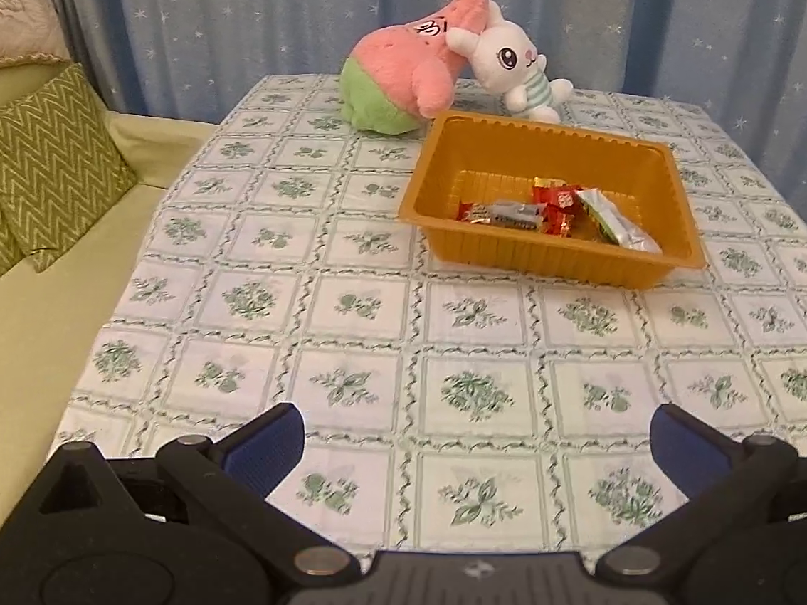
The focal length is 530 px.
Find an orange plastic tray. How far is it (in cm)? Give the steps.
Position in the image: (664, 164)
Opposite edges: (410, 180), (695, 223)
Apparent span = sqrt((695 - 410)**2 + (223 - 180)**2) = 288 px
True span ~ 27.3 cm
Distance from the camera = focal length * true span / apparent span = 530 * 27.3 / 288 = 50.2 cm
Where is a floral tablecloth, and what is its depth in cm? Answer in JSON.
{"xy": [351, 314], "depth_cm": 43.9}
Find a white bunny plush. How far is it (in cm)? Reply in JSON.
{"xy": [514, 68], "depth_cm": 64.9}
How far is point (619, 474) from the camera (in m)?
0.35
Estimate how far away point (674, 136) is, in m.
0.76
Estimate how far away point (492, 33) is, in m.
0.65
